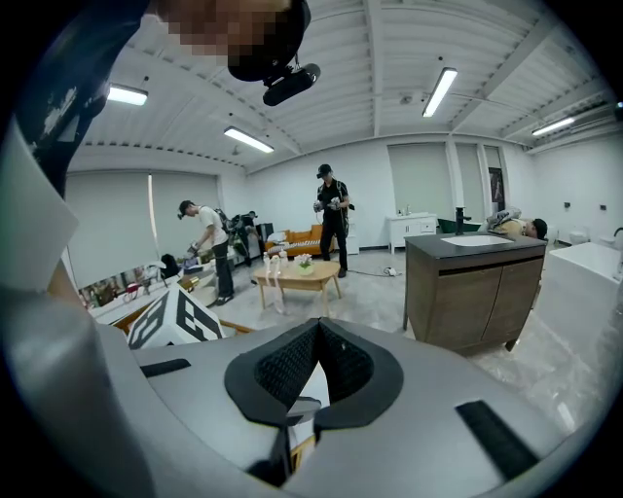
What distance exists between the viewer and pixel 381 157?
9.497 feet

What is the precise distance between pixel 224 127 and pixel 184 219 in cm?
206.3

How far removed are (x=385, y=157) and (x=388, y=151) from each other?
21.5cm

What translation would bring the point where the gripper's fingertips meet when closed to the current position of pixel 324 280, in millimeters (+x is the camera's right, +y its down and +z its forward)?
(61, 223, 1160)

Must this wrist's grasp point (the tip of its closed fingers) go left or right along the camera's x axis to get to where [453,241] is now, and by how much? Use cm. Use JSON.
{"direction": "right", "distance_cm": 72.6}

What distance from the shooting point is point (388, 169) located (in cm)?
291.8

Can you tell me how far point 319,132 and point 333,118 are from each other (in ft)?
1.80

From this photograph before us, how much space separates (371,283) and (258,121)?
301.0cm

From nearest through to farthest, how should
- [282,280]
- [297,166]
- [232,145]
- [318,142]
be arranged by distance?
[282,280] → [232,145] → [318,142] → [297,166]

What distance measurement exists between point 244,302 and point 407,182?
394.9 centimetres

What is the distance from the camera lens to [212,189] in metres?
3.15

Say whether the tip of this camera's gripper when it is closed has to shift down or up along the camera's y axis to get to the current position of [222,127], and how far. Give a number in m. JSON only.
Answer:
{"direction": "up", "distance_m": 2.177}

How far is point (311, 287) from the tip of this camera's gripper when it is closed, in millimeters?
1205

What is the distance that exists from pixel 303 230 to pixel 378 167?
7.839ft

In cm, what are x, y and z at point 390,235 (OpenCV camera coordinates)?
(150.0, -27.3, 287.7)

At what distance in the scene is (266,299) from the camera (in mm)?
1835

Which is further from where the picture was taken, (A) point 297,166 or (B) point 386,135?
(A) point 297,166

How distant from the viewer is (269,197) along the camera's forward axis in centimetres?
394.1

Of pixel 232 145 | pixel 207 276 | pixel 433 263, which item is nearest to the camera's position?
pixel 433 263

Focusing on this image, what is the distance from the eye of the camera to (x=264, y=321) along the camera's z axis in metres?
1.39

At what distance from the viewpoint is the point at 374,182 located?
307.7 cm

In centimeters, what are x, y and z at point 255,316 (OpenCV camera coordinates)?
(-69.6, 75.0, 147.8)

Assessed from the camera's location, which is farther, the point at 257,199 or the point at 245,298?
the point at 257,199

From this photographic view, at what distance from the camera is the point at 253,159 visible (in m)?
3.43

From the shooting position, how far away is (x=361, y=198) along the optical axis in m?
3.24

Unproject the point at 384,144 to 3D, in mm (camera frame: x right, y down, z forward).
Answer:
(1501, -2402, 2803)
